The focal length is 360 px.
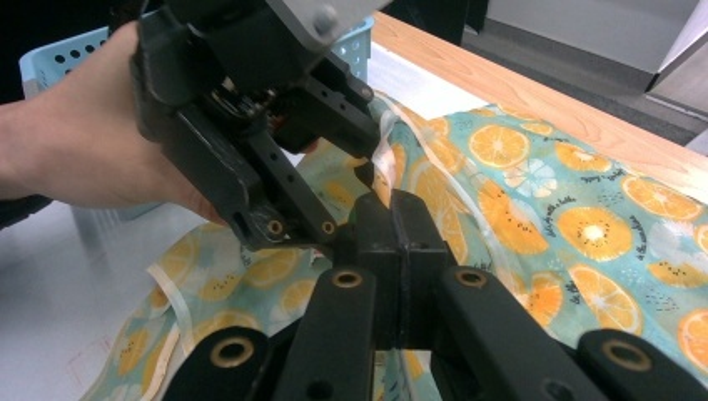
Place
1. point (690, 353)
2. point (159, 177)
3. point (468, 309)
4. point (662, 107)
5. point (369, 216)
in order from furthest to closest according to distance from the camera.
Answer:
point (662, 107) → point (690, 353) → point (159, 177) → point (369, 216) → point (468, 309)

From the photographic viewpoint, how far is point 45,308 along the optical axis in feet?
0.876

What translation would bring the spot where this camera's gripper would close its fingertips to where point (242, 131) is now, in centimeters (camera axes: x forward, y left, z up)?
(1.9, 4.9, 3.1)

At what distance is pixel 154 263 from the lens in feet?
0.853

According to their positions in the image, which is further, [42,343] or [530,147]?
[530,147]

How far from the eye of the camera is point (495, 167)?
12.40 inches

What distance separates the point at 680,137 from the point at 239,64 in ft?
5.263

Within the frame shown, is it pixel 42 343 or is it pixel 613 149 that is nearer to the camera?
pixel 42 343

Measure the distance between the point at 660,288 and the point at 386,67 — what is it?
1.120 ft

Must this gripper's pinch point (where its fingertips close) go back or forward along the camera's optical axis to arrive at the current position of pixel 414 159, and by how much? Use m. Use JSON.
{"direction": "forward", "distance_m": 0.062}

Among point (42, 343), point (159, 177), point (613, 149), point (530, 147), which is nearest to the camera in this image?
point (159, 177)

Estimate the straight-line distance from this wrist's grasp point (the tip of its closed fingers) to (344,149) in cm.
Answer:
7.9

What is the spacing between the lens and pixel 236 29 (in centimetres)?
10.4

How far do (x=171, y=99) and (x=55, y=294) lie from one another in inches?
9.98

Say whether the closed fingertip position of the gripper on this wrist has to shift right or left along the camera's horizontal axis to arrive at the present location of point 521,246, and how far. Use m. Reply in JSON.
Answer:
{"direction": "right", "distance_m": 0.109}

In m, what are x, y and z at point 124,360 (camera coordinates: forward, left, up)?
(0.234, 0.149, -0.104)

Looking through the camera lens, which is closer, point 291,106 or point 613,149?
point 291,106

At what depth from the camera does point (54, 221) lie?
1.054ft

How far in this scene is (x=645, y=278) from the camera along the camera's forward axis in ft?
0.783

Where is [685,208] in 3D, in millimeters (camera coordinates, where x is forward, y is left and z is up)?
(263, -243, -6)

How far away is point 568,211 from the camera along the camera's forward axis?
27.8cm

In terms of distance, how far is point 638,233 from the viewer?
0.846 feet

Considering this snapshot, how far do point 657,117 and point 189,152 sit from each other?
5.459ft

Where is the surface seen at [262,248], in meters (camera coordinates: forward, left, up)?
(0.128, 0.032, -0.017)

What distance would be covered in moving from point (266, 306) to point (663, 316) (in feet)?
0.830

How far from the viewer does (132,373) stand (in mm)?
229

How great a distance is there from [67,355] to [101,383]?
0.127 feet
